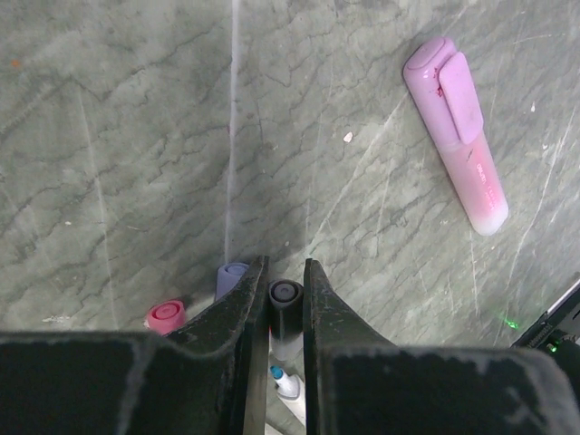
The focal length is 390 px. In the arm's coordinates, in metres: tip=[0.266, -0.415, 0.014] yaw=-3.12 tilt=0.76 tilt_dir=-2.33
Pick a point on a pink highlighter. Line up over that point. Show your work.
Pink highlighter: pixel (437, 74)
Going straight down, the gripper lands at: (280, 257)
Gap right in the image ≈ 0.059 m
Gap up in the image ≈ 0.069 m
Image right, in the arm's axes = (cos(yaw), sin(yaw)) = (cos(-3.12), sin(-3.12)) = (-1.000, -0.022)
Image up, in the arm's axes = (-sin(yaw), cos(yaw)) = (0.022, -1.000)
Move = gap right * image right + gap up * image up = 0.059 * (-1.000, -0.022) + 0.069 * (0.022, -1.000) = (-0.057, -0.070) m
Target = tip + move = (0.266, -0.415) + (-0.057, -0.070) = (0.209, -0.485) m
Distance to move = sqrt((-0.057)^2 + (-0.070)^2) = 0.090 m
Already lined up (within 0.02 m)? 0.090 >= 0.02, so no
